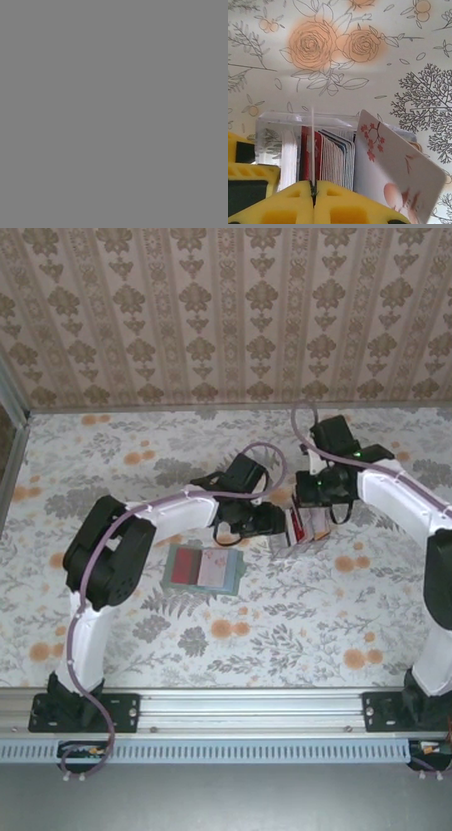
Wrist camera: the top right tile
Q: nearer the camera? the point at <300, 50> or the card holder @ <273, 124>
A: card holder @ <273, 124>
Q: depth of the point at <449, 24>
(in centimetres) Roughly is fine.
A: 18
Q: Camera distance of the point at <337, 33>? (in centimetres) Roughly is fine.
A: 19
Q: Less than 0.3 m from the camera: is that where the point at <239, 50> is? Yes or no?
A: Yes.
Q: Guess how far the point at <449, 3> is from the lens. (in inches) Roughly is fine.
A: 7
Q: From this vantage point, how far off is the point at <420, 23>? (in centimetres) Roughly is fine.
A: 18
